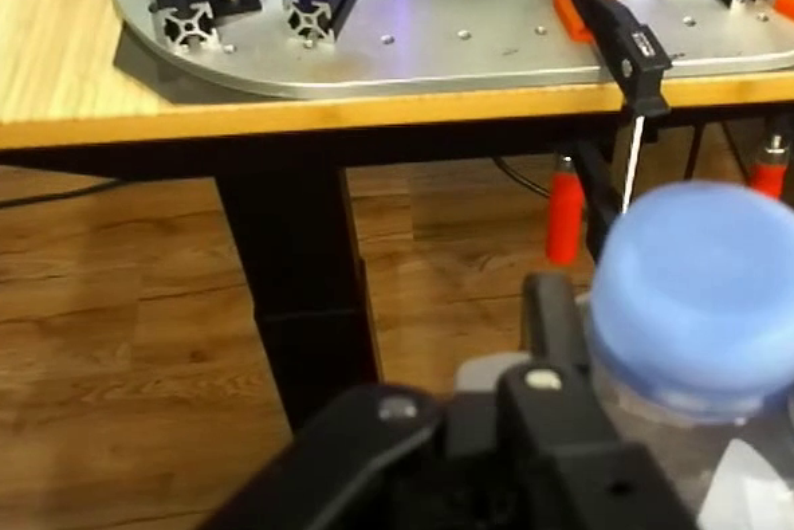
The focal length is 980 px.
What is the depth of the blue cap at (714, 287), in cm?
14.8
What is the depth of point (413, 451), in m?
0.12
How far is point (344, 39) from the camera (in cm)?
50.8
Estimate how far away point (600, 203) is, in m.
0.55
